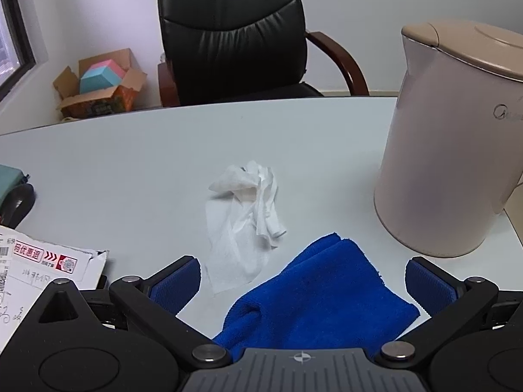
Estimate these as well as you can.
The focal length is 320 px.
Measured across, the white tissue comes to 8.4 centimeters.
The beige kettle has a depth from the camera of 20.9 centimeters.
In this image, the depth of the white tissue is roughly 35.3 centimeters.
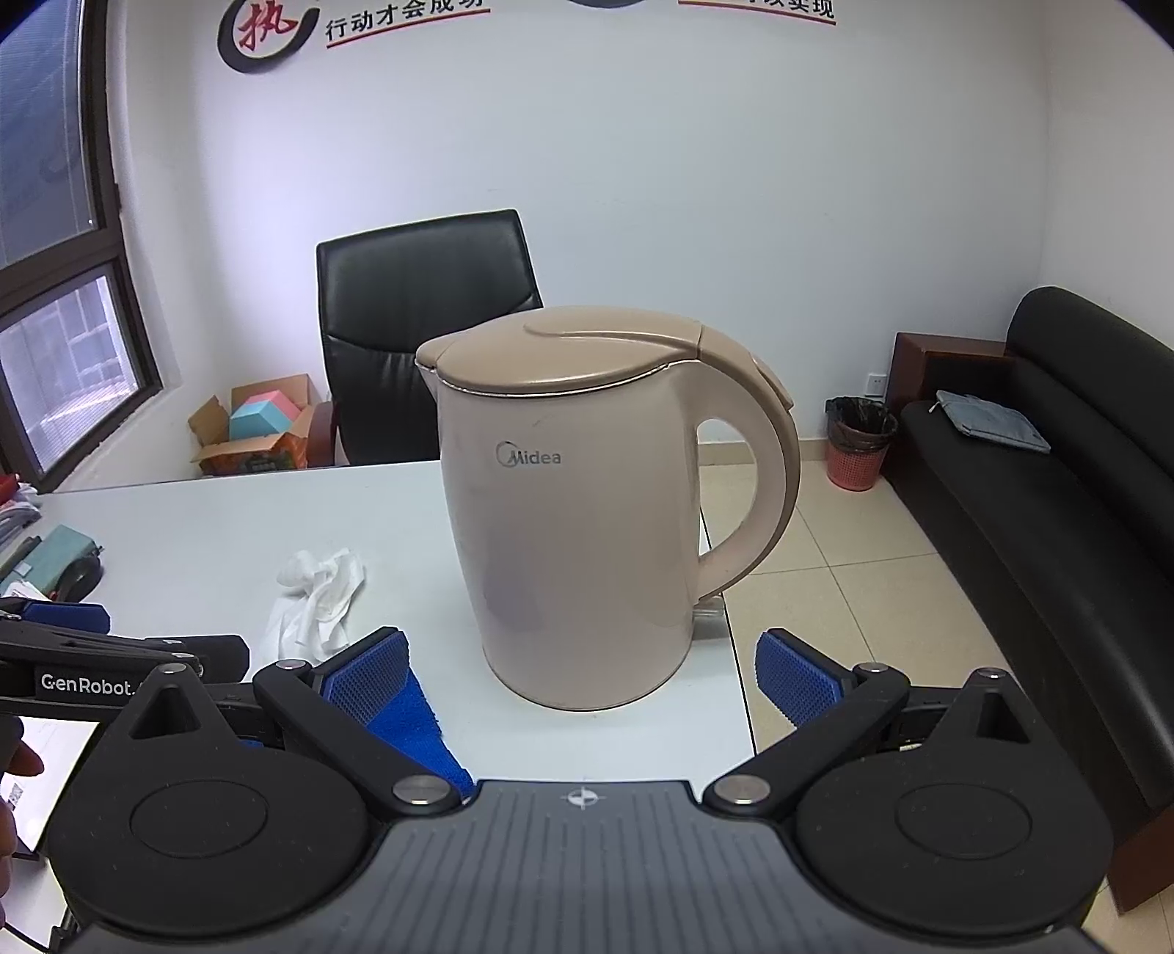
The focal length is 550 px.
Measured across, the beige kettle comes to 19.6 centimeters.
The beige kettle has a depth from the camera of 23.5 centimeters.
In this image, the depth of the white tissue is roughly 38.8 centimeters.
